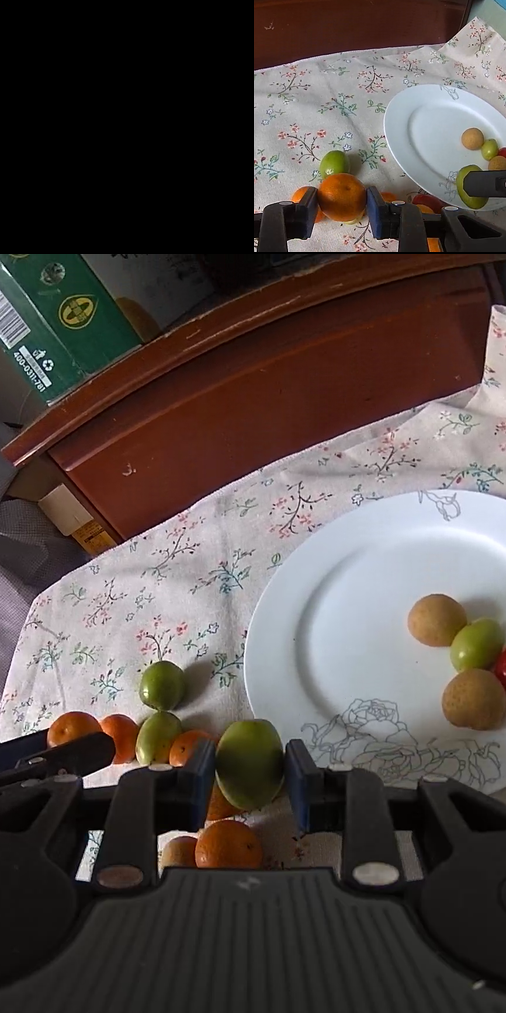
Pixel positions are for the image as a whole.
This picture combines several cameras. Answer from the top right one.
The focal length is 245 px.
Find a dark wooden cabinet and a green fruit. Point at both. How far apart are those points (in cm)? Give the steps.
Dark wooden cabinet: pixel (343, 16), depth ≈ 34.5 cm
Green fruit: pixel (332, 164), depth ≈ 22.4 cm
Offset across the image ≈ 20.9 cm
Depth offset = 34.5 − 22.4 = 12.1 cm
Distance = √(offset across the image² + depth offset²) = √(20.9² + 12.1²) = 24.1 cm
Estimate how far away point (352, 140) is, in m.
0.275
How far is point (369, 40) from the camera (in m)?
0.395
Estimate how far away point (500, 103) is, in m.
0.360
